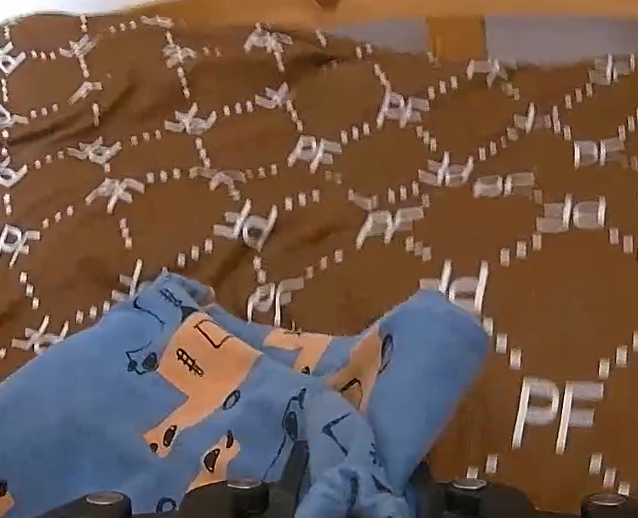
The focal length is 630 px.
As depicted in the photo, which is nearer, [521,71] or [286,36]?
[521,71]

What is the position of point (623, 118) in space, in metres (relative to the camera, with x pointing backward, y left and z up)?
(-0.378, -0.198, 0.095)

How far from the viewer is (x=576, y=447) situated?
0.22 meters

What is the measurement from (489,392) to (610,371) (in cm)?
5.0

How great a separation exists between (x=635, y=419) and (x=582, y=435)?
22 mm

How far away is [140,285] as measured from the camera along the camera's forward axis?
36.6cm

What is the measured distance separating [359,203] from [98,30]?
0.31m

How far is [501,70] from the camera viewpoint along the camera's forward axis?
457 millimetres

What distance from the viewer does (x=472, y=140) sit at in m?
0.43

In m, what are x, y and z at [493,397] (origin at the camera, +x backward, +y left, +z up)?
(-0.241, -0.069, -0.055)

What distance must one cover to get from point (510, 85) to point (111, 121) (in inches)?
11.80

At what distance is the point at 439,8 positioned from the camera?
0.49 m

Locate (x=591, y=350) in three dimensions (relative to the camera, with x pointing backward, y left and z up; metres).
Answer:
(-0.236, -0.109, -0.036)

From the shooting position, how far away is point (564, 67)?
0.44 m

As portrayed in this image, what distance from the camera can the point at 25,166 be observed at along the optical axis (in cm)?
42.6

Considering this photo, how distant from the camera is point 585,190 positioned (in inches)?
12.39

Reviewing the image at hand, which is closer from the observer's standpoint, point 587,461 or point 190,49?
point 587,461

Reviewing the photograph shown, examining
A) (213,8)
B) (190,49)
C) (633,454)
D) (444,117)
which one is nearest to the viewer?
(633,454)

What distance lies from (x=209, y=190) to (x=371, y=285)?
155 mm

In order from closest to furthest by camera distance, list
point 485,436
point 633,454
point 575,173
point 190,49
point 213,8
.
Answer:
point 633,454 → point 485,436 → point 575,173 → point 190,49 → point 213,8

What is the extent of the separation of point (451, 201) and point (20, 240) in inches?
10.73

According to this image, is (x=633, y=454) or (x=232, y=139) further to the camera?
(x=232, y=139)

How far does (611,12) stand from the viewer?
16.77 inches
